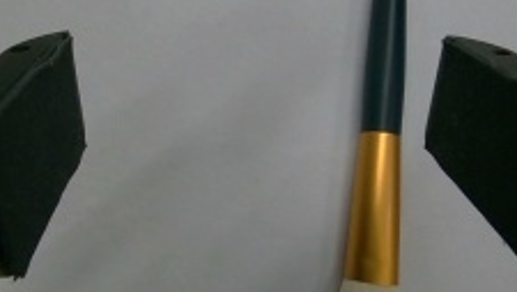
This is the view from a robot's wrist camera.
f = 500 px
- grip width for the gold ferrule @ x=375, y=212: 1.4 centimetres
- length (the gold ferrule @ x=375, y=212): 4.8 centimetres
